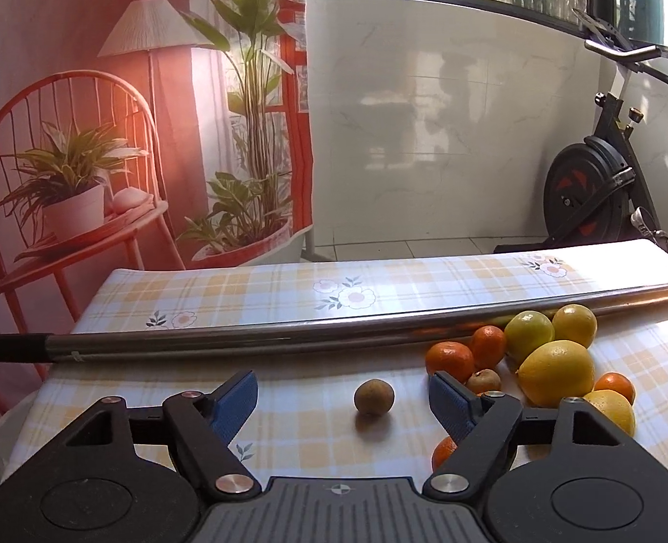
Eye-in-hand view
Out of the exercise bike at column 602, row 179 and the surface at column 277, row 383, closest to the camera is the surface at column 277, row 383.
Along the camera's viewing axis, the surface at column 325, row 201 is fifty-four inches out.
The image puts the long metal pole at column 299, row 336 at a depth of twelve inches.
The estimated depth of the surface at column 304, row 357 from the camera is twelve inches.
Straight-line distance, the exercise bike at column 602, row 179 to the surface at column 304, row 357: forty-seven inches.
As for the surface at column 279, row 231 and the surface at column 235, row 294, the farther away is the surface at column 279, row 231.
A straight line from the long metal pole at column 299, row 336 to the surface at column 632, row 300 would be fifteen inches long.
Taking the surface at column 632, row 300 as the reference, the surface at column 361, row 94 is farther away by thirty-four inches.
